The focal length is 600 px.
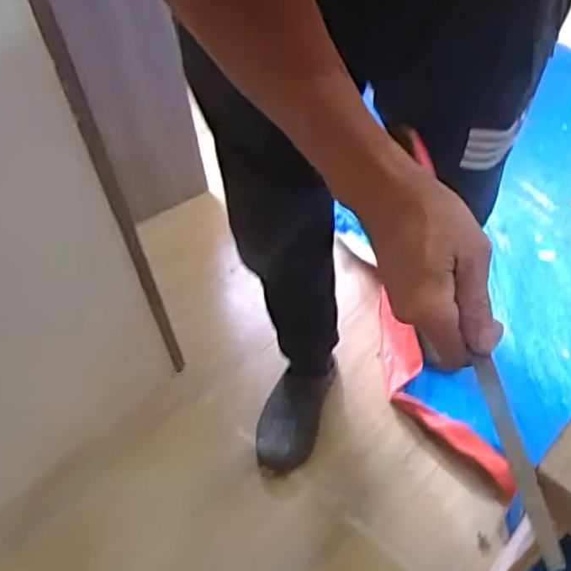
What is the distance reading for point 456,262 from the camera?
34.6 cm

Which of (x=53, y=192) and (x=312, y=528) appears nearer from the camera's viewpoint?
(x=53, y=192)

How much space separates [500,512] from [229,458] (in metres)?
0.471

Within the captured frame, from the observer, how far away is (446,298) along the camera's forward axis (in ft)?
1.152

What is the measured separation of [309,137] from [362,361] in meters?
0.870

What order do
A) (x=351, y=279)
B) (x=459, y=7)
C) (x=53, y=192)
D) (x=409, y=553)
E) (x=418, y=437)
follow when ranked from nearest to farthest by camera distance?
(x=459, y=7) < (x=53, y=192) < (x=409, y=553) < (x=418, y=437) < (x=351, y=279)

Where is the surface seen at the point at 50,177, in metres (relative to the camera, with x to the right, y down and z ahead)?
(-0.262, -0.118, 0.783)

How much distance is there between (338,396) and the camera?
1.113m

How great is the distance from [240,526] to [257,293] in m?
0.510

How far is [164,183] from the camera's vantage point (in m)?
1.478

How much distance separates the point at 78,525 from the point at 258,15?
0.939 meters

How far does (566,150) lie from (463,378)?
877 mm

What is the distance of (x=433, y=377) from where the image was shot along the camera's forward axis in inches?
43.97

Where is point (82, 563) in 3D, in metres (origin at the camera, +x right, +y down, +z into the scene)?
(-0.333, 0.470, 1.030)

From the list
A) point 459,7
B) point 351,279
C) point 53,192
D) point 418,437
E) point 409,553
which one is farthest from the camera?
point 351,279

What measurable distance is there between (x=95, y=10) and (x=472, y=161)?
2.496 feet

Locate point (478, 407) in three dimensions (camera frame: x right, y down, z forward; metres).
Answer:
(0.353, 0.224, 1.036)

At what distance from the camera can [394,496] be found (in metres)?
0.966

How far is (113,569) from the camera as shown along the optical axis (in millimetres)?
1046

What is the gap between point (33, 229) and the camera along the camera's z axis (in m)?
0.774

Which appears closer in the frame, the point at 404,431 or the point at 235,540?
the point at 235,540

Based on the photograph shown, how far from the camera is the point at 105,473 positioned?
110.4 centimetres

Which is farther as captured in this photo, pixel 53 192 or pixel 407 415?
pixel 407 415
